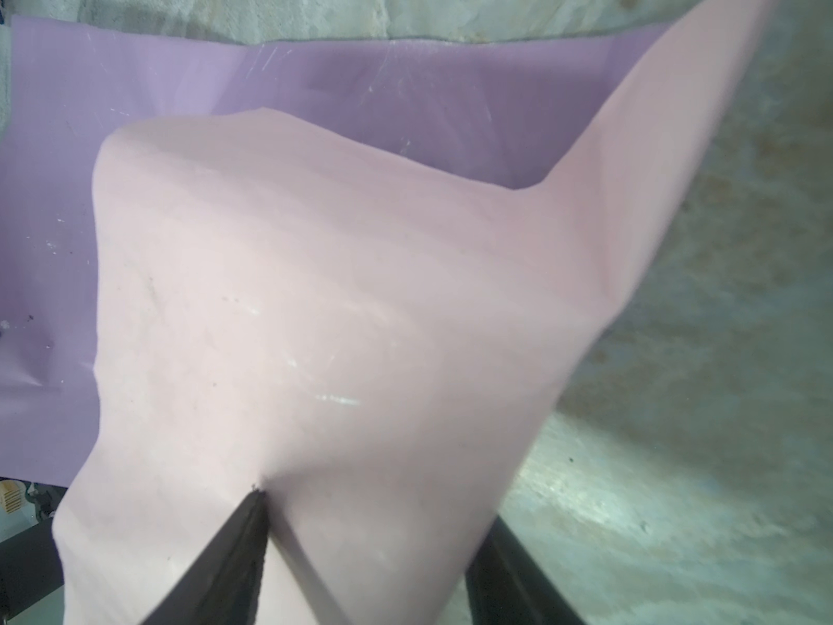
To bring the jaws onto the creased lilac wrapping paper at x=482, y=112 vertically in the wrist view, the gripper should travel 4 inches up.
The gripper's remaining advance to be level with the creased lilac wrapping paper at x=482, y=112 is 3 inches.
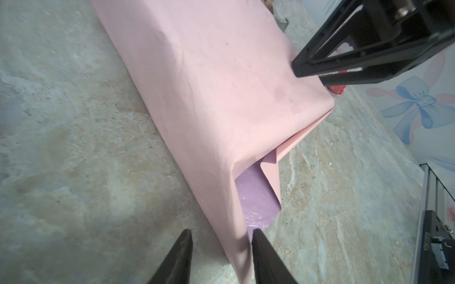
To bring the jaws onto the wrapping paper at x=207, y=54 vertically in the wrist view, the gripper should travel 4 inches up.
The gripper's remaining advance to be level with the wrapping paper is 2 inches.
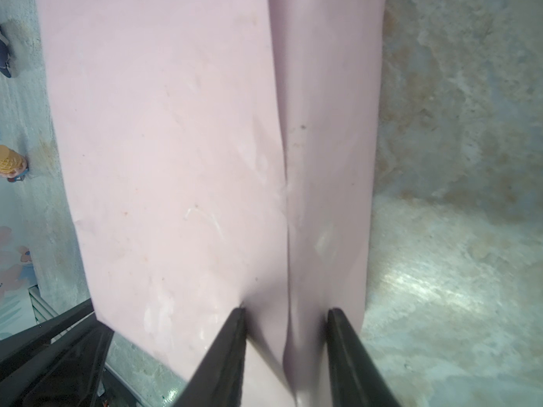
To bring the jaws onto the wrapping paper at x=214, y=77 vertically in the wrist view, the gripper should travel 3 inches up.
